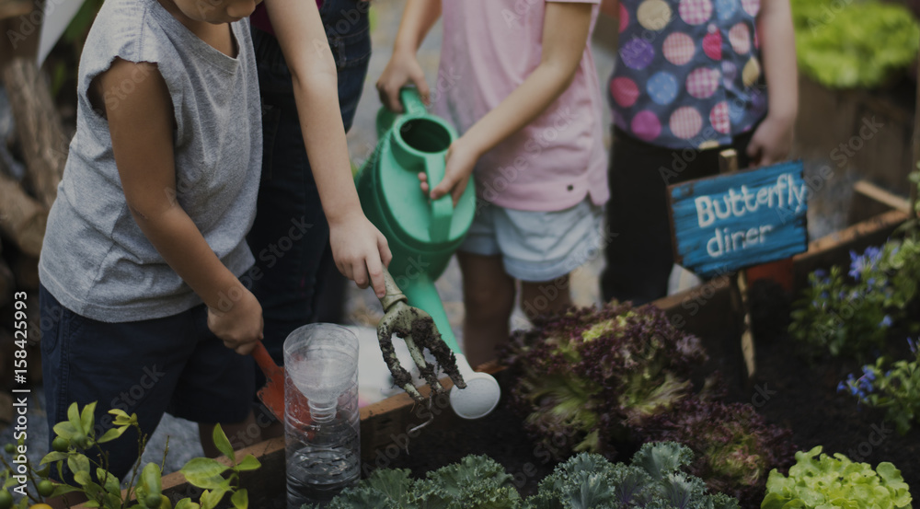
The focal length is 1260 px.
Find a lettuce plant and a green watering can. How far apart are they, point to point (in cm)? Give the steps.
Lettuce plant: pixel (599, 374), depth ≈ 156.2 cm
Green watering can: pixel (421, 224), depth ≈ 158.0 cm
Offset in the image plane ≈ 28.9 cm
Depth offset = 158.0 − 156.2 = 1.8 cm
Straight-line distance = √(offset in the image plane² + depth offset²) = √(28.9² + 1.8²) = 29.0 cm
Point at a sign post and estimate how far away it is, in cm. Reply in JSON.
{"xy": [740, 225], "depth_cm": 173.2}
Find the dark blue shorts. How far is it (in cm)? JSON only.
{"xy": [140, 373], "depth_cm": 147.4}
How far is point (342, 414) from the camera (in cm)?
146.8
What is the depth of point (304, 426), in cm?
146.4
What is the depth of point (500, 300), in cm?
189.2
